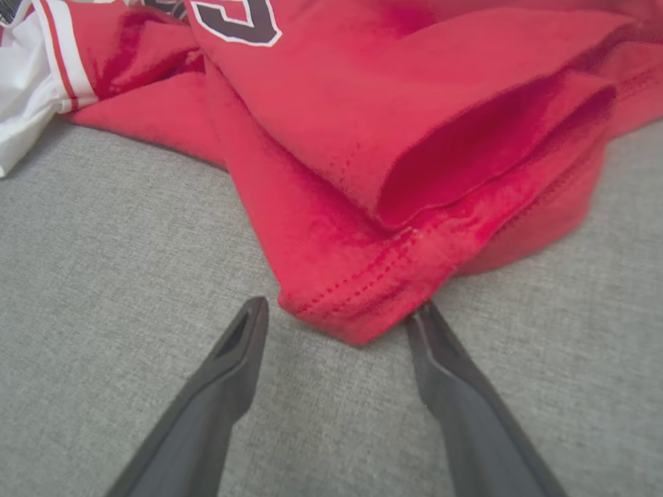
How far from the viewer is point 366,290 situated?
0.09 metres

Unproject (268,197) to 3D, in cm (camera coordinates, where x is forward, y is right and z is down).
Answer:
(12.3, -2.1, -1.7)

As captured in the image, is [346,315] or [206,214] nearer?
[346,315]

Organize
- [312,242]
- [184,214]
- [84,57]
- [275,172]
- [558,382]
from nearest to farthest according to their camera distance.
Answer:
[558,382] → [312,242] → [275,172] → [184,214] → [84,57]

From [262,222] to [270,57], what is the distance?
76 mm

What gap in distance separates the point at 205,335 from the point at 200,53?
0.470 feet

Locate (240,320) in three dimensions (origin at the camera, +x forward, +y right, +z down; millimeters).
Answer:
(92, -24, 18)

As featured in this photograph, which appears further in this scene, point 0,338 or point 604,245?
point 0,338

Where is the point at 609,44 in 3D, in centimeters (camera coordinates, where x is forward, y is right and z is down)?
(11.3, 8.5, -6.3)

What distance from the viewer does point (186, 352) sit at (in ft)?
0.37

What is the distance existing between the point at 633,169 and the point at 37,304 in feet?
0.71

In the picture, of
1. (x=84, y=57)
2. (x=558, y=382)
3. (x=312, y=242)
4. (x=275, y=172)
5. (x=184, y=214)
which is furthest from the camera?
(x=84, y=57)

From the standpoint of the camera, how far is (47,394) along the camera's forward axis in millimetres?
121

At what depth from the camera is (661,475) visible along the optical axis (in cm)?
6.7

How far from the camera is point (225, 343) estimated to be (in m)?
0.09

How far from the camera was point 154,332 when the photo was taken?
4.76 inches

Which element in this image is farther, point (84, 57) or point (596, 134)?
point (84, 57)

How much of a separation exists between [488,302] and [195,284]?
9.4 cm

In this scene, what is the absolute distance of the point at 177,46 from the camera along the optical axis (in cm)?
19.0

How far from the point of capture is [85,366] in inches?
4.82

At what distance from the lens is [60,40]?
0.656 ft

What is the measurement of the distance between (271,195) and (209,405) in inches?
2.84

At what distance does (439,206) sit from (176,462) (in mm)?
81
